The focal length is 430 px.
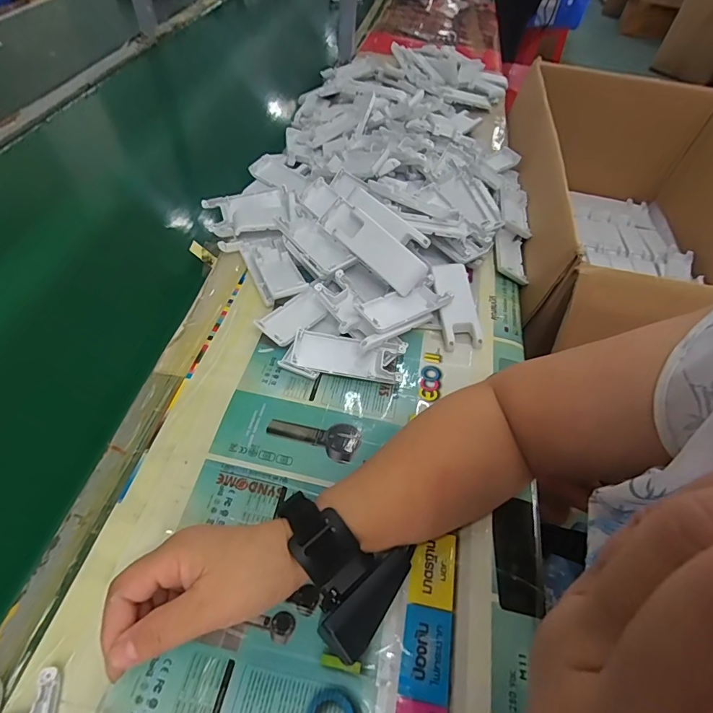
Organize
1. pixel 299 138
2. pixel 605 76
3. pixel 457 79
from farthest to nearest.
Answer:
1. pixel 457 79
2. pixel 605 76
3. pixel 299 138

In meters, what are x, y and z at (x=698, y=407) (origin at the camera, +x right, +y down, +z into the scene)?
(0.155, 0.023, 0.193)

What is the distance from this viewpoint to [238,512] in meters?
0.330

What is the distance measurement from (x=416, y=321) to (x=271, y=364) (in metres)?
0.149

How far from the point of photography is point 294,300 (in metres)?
0.441

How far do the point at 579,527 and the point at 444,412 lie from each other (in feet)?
0.836

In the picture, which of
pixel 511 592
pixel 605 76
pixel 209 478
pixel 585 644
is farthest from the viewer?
pixel 605 76

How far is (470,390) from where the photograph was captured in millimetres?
338

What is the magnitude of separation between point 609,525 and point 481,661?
0.129 metres

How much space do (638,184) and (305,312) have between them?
0.885 metres

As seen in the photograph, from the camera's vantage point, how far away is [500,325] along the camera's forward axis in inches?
18.04

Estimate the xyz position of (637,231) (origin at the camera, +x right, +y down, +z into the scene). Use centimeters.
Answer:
(53.7, -23.9, 81.2)

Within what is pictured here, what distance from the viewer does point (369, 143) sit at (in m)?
0.547

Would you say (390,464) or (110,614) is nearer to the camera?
(110,614)

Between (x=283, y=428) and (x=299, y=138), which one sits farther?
(x=299, y=138)

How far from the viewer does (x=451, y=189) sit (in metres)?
0.525

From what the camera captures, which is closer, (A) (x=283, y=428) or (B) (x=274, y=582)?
(B) (x=274, y=582)

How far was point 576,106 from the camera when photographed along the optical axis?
0.798m

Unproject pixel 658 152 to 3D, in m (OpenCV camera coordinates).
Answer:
(0.603, -0.407, 0.848)

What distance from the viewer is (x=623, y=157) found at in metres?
0.878

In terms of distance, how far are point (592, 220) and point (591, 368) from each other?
70.7 centimetres

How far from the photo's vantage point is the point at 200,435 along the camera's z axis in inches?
14.06

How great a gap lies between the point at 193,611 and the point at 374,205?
0.385 m
